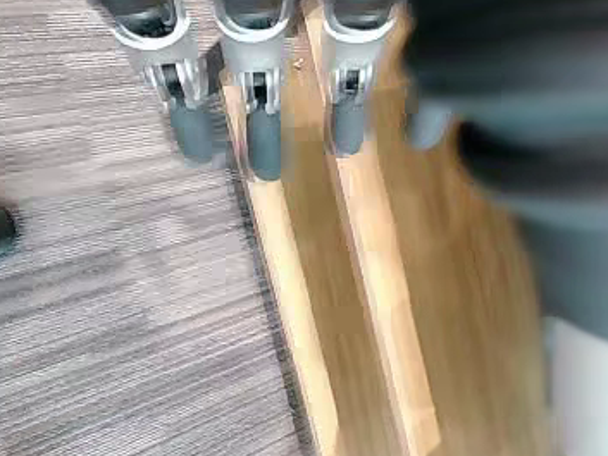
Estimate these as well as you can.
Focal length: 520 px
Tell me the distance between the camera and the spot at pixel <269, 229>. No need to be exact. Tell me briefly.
Looks like 53 cm.
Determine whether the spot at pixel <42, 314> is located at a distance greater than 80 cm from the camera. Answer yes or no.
no
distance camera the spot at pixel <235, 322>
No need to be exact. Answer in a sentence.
The depth is 60 cm.
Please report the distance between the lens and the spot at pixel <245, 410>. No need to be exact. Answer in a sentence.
It's roughly 61 cm from the lens.
